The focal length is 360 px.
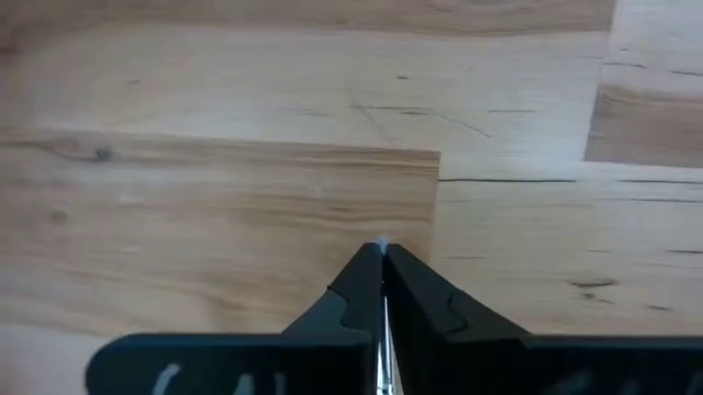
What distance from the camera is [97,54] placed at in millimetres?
107

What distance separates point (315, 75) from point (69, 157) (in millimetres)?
87

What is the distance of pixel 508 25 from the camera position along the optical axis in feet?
0.312

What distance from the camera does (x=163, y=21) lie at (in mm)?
103

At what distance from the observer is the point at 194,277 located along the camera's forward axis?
12.4 centimetres

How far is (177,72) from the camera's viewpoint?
0.106 m

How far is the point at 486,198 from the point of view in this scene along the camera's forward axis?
4.23 inches

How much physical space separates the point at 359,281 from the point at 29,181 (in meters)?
0.122

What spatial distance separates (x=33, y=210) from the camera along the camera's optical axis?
123 mm

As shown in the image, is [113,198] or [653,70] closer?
[653,70]

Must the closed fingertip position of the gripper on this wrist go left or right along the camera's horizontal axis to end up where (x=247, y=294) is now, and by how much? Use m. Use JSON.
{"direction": "left", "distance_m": 0.047}

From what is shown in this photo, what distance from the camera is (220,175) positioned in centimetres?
11.3

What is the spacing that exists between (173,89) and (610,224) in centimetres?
13.8

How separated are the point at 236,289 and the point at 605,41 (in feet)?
0.439

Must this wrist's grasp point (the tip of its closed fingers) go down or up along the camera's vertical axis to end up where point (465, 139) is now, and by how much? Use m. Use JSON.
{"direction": "up", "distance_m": 0.037}

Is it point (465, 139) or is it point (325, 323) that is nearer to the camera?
point (325, 323)

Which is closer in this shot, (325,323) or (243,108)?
(325,323)

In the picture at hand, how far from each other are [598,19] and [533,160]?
0.040 meters

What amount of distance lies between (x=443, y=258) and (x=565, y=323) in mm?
46

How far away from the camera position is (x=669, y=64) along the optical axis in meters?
0.094

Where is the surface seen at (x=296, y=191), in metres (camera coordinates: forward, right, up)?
(0.112, -0.018, 0.003)

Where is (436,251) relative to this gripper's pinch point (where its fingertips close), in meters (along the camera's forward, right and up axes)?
(0.004, 0.016, 0.003)

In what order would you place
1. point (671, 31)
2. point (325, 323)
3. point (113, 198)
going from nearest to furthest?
1. point (325, 323)
2. point (671, 31)
3. point (113, 198)

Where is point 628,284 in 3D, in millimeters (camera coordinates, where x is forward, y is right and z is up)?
(110, 86, -26)

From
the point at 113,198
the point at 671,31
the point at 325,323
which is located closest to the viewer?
the point at 325,323

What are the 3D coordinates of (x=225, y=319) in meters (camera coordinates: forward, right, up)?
(0.127, -0.046, -0.043)

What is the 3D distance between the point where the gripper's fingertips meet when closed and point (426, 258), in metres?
0.014
